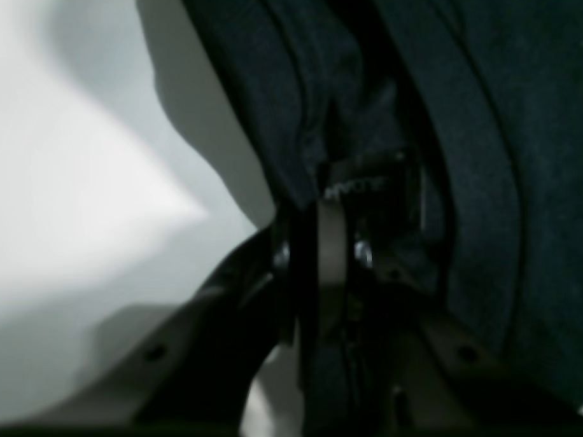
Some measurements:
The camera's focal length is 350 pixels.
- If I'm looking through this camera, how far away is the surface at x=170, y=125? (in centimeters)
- I'd estimate 12.8cm.
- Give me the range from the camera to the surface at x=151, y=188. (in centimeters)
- About 12.9cm from the camera.
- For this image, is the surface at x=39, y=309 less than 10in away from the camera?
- Yep.
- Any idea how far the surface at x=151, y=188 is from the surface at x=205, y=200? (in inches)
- 0.8in or so.
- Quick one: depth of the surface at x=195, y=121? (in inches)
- I'd estimate 5.1in.
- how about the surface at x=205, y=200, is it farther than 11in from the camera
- Nope.
